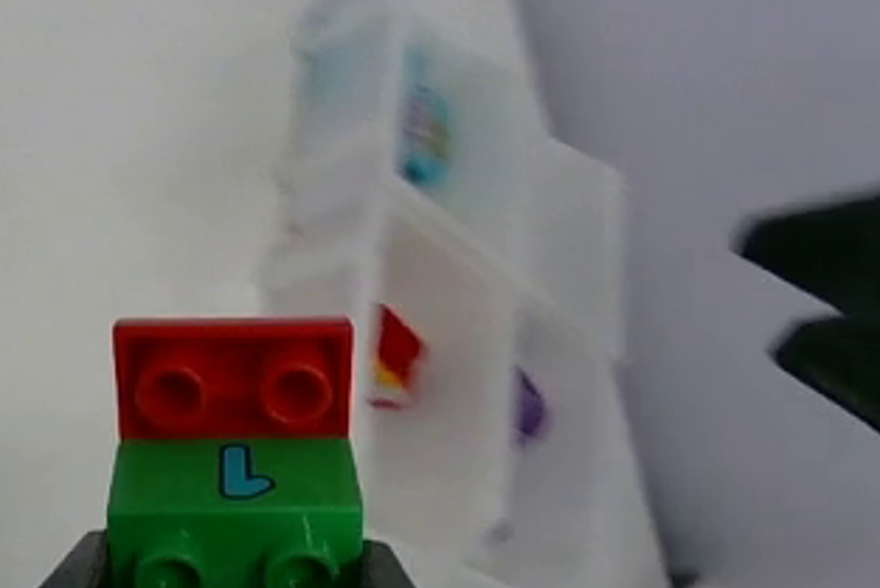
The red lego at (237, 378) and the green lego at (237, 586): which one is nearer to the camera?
the green lego
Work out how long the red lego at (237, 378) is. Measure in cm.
3.2 cm
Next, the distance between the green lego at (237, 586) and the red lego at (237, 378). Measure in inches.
1.4 in
